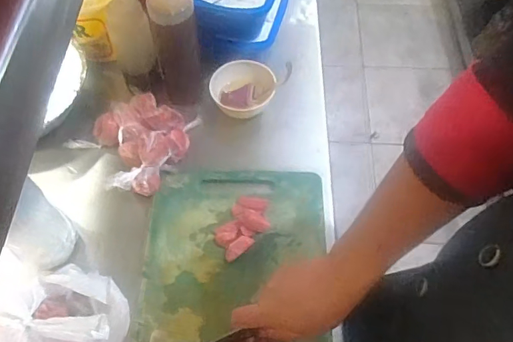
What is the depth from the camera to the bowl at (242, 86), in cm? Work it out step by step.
Edges: (208, 89), (277, 89)
Physical span across the line of sight ≈ 11.6 cm
Span in pixels = 277 - 208 = 69 px
Focal length ≈ 440 px
Depth = focal length × physical span / span in pixels = 440 × 11.6 / 69 = 74.0 cm
